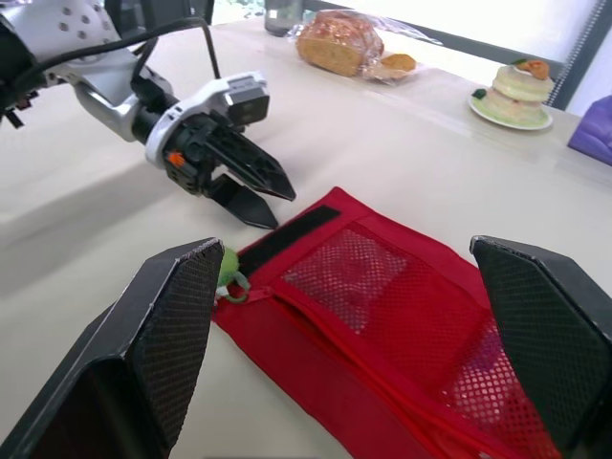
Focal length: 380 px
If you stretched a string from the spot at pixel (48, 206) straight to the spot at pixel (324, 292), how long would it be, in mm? ~269 millimetres
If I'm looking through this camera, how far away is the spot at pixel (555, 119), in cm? ~55.0 centimetres
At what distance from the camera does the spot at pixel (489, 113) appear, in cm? ~52.1 centimetres
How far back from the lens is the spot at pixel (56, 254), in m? ~0.299 metres
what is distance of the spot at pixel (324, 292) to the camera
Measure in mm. ~275 millimetres
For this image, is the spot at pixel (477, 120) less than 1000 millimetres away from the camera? yes
